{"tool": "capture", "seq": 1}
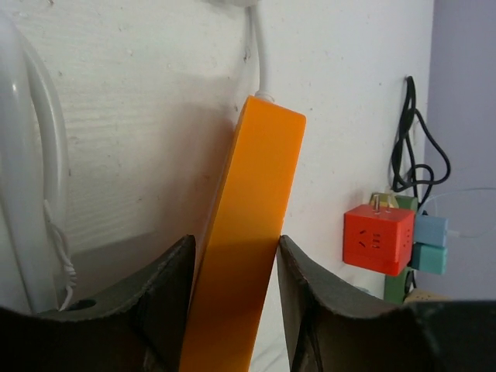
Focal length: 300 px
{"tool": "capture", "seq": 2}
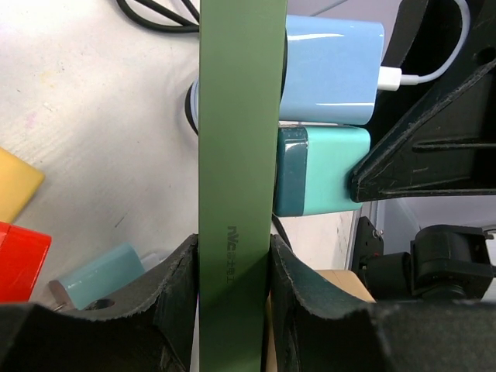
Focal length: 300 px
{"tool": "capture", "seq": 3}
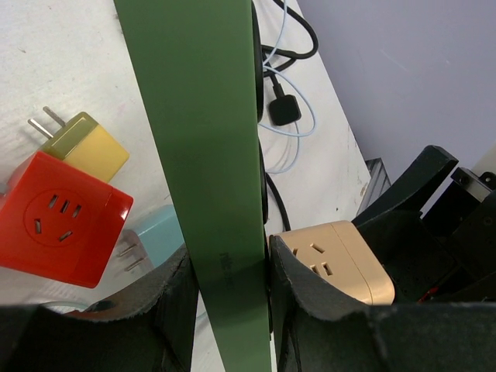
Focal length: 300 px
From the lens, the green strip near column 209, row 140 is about 0.084 meters away.
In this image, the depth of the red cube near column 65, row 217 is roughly 0.162 meters.
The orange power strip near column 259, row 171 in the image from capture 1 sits 0.135 meters from the camera.
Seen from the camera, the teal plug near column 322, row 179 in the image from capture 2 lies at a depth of 0.135 meters.
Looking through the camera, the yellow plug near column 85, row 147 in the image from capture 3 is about 0.204 meters away.
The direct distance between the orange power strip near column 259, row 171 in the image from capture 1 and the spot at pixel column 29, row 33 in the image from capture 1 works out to 0.100 meters.
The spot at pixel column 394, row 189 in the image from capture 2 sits 0.142 meters from the camera.
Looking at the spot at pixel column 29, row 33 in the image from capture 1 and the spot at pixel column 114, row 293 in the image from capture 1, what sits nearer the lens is the spot at pixel column 114, row 293 in the image from capture 1.
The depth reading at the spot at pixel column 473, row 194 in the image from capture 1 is 0.628 meters.
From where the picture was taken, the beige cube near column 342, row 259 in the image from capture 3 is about 0.162 meters away.
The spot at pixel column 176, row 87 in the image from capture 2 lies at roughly 0.285 meters from the camera.
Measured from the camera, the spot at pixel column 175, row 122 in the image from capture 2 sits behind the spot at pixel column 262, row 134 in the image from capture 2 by 0.168 meters.
